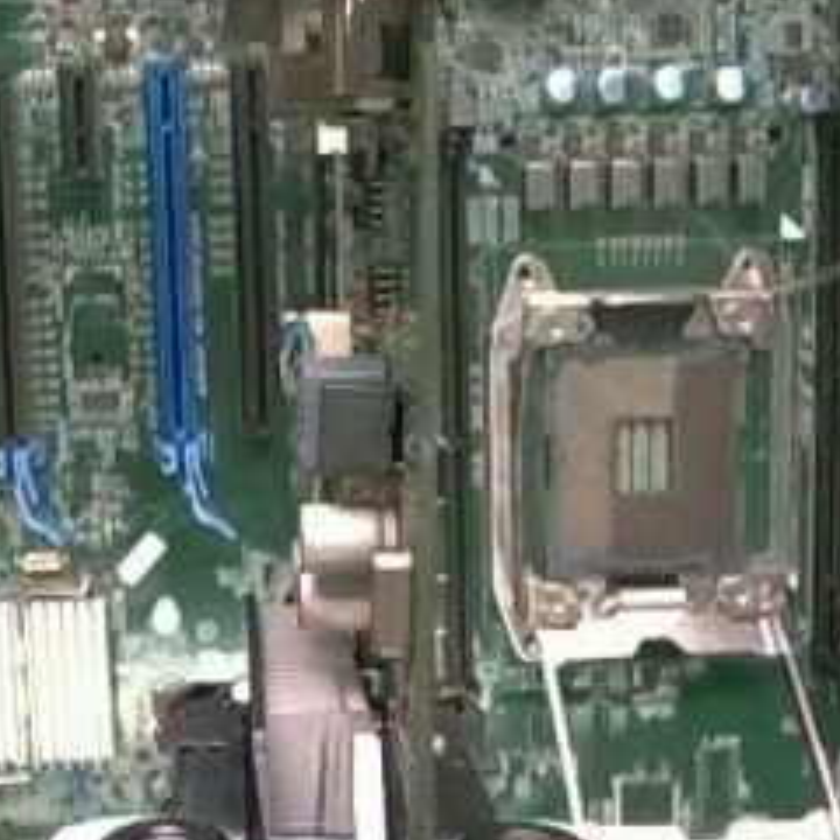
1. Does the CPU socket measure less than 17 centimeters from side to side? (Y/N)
Y
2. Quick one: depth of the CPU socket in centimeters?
around 34.6 centimeters
